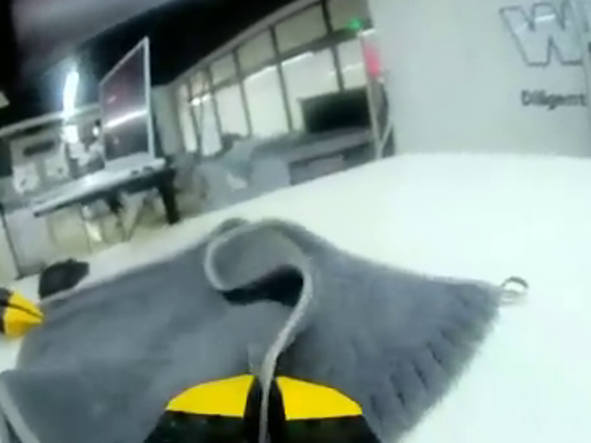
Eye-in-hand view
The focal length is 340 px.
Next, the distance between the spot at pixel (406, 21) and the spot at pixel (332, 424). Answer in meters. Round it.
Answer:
2.9 m
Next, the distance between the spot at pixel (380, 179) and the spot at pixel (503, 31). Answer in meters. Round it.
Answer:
2.2 m
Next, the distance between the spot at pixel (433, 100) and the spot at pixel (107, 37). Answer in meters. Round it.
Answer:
2.5 m
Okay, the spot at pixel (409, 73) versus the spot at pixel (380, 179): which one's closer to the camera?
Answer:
the spot at pixel (380, 179)
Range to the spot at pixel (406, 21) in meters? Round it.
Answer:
2.3 m
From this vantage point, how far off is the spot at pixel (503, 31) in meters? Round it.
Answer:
1.9 m
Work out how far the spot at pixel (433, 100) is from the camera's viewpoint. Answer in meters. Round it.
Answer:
2.5 m
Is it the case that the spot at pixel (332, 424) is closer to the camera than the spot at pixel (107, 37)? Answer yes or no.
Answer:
yes
